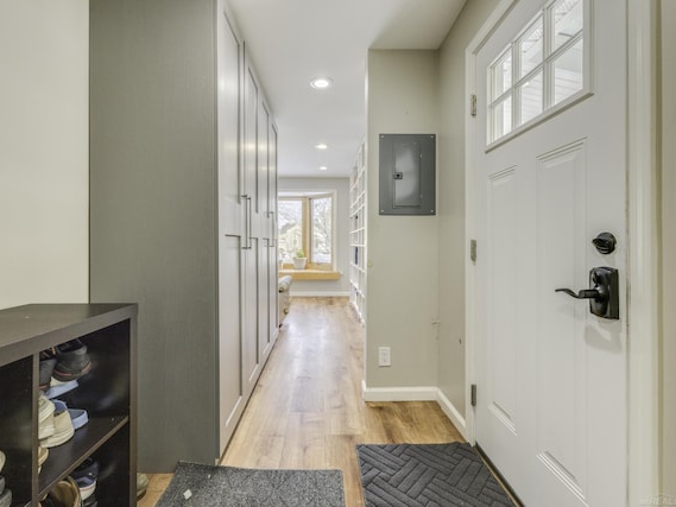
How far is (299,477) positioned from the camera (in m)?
1.41

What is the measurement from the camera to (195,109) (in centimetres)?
143

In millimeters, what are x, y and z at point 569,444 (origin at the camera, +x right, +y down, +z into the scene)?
(710, 589, 1063)

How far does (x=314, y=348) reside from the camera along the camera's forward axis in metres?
3.29

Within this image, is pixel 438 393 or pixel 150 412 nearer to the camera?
pixel 150 412

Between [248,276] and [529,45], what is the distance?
5.73 feet

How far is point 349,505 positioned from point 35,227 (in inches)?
59.1

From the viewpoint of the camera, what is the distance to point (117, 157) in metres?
1.41

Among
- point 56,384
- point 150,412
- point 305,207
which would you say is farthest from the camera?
point 305,207

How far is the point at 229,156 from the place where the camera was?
5.47 ft

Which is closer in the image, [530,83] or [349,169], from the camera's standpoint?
[530,83]

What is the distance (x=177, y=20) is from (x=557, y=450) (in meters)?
2.18

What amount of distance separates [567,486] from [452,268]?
3.51 ft

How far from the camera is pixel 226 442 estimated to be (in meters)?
1.58

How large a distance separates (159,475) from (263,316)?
51.6 inches

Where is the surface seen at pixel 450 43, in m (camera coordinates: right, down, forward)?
(0.65, -1.22, 1.99)

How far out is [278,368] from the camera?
2.72 m

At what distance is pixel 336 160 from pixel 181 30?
397cm

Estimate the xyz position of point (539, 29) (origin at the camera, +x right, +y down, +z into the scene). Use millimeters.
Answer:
(714, -797, 1224)

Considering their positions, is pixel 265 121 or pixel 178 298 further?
pixel 265 121

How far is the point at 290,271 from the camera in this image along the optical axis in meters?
6.76

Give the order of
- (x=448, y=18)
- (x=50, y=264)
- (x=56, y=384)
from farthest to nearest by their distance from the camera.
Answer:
(x=448, y=18), (x=50, y=264), (x=56, y=384)

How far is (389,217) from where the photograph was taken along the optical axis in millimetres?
2142
